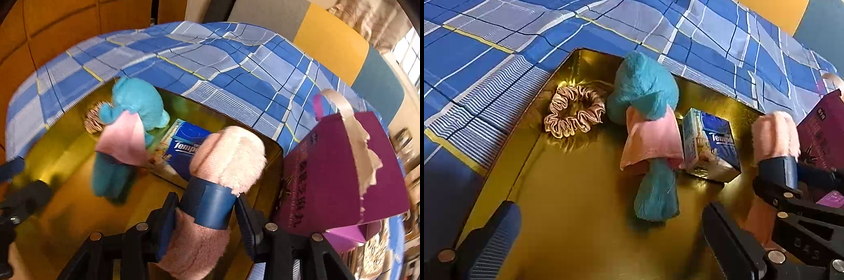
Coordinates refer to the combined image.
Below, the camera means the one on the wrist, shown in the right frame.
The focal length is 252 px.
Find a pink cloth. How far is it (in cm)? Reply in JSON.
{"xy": [650, 134], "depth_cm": 19.5}
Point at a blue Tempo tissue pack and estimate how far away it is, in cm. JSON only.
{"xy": [711, 146], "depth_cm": 22.8}
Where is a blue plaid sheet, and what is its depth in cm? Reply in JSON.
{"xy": [450, 53], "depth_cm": 28.0}
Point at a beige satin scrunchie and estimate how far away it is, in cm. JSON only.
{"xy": [574, 112], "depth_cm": 24.1}
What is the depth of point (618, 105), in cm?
22.9
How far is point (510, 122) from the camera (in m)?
0.237
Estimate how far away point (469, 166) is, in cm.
19.2
